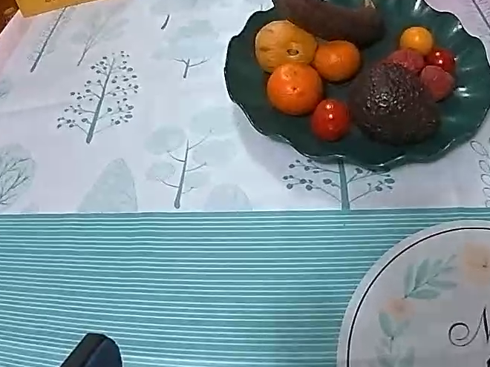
Any idea how wide the avocado seen at (393, 110) is?
A: 9.7 cm B: 5.7 cm C: 3.4 cm D: 16.6 cm

B

Please give distance of the green plate seen at (468, 103) from the avocado seen at (393, 110).
A: 4.1 cm B: 9.0 cm

B

